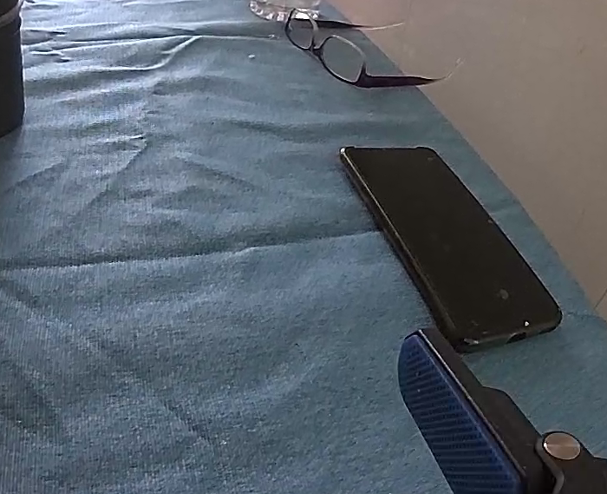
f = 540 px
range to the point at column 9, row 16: 26 cm
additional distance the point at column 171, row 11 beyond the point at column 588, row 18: 11 cm
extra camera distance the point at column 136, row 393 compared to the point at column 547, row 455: 12 cm
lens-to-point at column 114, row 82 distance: 38 cm
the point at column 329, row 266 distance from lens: 27 cm
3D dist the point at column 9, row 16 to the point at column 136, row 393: 23 cm
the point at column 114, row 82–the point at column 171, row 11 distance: 19 cm
